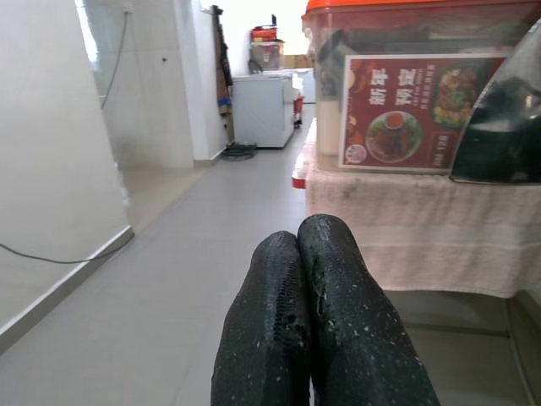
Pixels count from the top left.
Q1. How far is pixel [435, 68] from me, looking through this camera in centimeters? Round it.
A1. 54 centimeters

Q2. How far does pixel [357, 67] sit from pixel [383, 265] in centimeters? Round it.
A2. 36 centimeters

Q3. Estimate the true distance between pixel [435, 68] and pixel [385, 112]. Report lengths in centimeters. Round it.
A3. 10 centimeters

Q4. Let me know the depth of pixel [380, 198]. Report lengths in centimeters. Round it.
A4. 62 centimeters

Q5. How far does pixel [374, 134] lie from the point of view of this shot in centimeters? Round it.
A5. 61 centimeters

